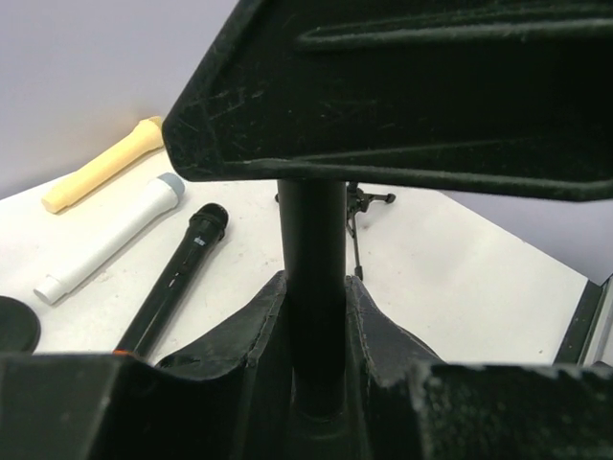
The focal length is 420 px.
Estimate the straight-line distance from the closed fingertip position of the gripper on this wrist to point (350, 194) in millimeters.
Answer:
455

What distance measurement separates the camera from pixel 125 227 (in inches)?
21.88

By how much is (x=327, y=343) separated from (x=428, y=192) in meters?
0.69

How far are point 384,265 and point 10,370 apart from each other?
58.1cm

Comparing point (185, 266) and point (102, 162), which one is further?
point (102, 162)

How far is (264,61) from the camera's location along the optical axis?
0.07m

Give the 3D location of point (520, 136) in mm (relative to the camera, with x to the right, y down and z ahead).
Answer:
(34, -15, 64)

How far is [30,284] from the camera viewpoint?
1.672 feet

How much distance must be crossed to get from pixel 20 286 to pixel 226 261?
0.24 metres

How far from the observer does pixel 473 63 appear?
6.1cm

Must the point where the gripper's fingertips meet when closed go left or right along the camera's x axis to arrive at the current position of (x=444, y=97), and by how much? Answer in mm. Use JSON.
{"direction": "right", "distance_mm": 17}

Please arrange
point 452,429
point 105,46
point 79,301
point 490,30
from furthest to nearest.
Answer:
point 105,46
point 79,301
point 490,30
point 452,429

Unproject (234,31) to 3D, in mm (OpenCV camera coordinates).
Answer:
(-12, -33, 70)

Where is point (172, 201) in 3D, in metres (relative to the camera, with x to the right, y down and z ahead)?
(-0.188, -0.040, 0.602)

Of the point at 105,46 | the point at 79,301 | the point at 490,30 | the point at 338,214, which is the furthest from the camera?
the point at 105,46

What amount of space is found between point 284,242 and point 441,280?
1.730 feet

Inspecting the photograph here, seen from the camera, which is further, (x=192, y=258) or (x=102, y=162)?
(x=102, y=162)

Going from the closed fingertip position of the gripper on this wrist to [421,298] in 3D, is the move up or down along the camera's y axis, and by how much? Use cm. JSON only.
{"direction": "down", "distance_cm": 7.6}

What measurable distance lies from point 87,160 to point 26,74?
15.8 centimetres

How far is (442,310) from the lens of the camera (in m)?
0.55

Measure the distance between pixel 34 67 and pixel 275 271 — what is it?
15.88 inches

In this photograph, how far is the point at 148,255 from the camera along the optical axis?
1.842 ft

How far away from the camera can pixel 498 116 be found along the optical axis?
2.51 inches

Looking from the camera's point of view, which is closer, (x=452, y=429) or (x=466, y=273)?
(x=452, y=429)

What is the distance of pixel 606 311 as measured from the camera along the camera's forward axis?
0.59m

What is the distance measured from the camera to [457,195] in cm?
76.4

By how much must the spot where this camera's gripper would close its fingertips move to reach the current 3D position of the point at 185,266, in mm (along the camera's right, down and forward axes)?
(-151, 26, 365)
